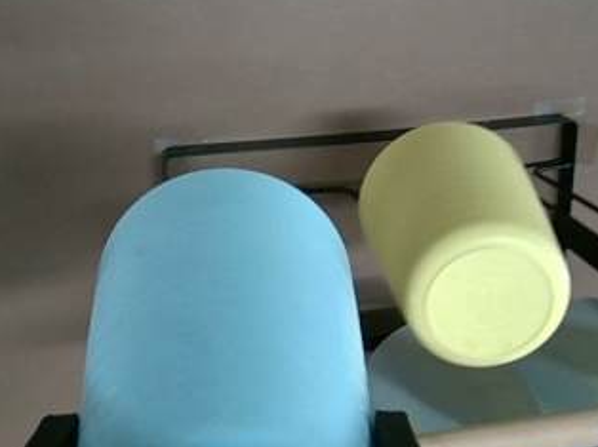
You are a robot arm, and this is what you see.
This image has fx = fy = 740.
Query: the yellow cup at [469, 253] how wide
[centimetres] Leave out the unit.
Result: 6.3
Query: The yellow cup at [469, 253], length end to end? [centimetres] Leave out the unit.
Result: 10.0
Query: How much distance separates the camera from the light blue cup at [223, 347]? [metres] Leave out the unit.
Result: 0.138
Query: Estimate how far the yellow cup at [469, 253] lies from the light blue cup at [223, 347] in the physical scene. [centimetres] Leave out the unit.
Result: 13.5
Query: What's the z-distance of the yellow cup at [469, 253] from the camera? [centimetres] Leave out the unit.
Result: 25.0
